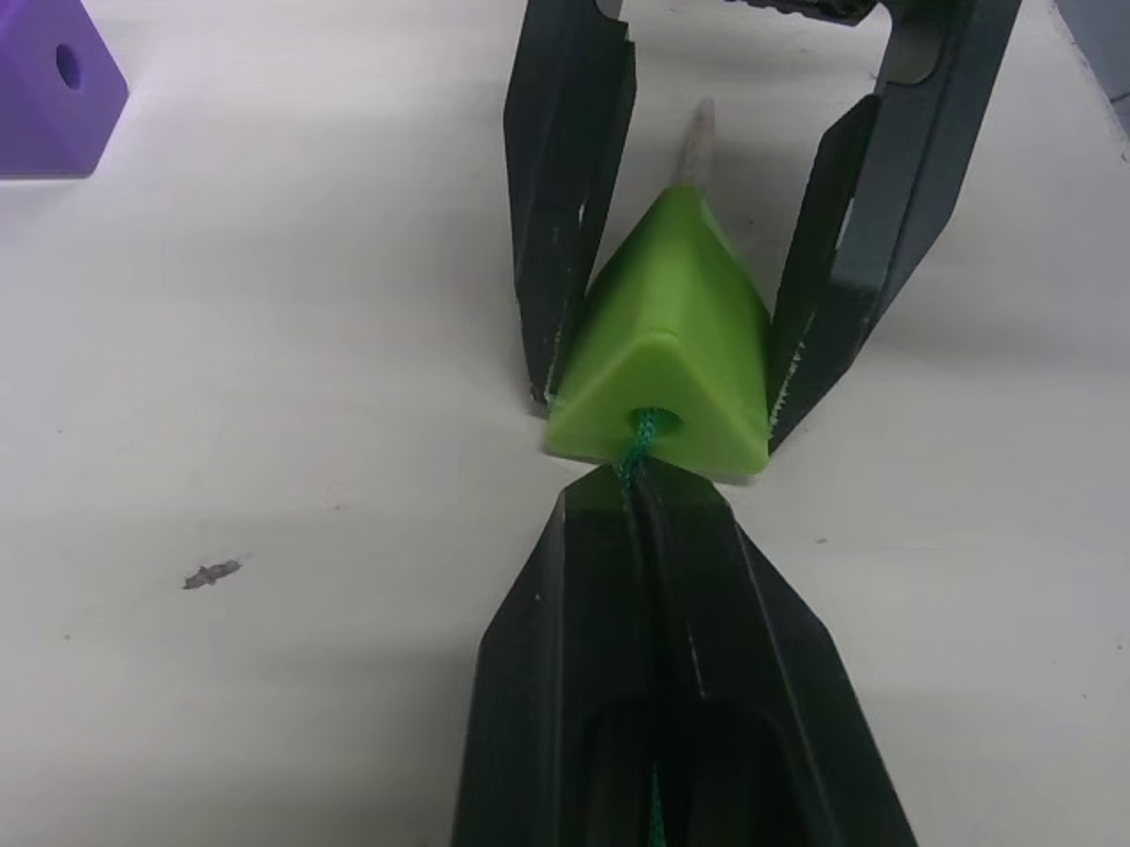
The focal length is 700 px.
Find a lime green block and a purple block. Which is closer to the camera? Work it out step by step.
Lime green block: at (673, 334), depth ≈ 8.5 cm
Purple block: at (64, 92), depth ≈ 13.2 cm
Depths: 8.5 < 13.2
Closer: lime green block
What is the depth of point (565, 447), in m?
0.102
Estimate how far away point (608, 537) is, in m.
0.078
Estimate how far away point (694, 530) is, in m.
0.080
